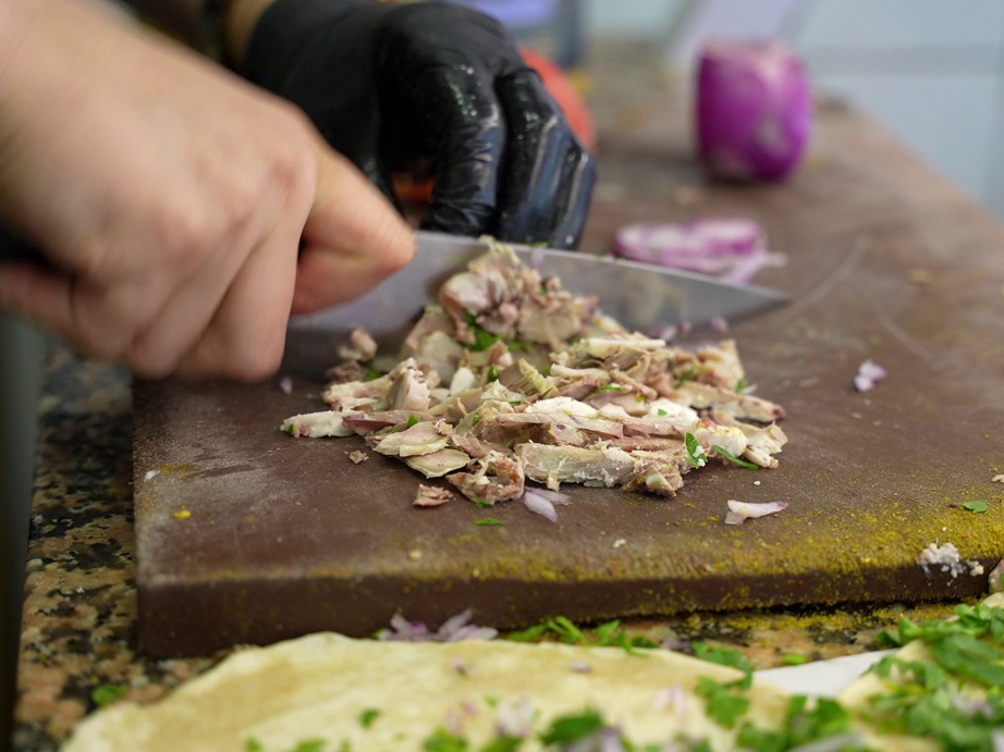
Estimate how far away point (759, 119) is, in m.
1.302
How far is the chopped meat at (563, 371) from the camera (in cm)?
103.9
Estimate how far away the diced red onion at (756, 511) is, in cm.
95.6
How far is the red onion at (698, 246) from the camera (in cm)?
120.0
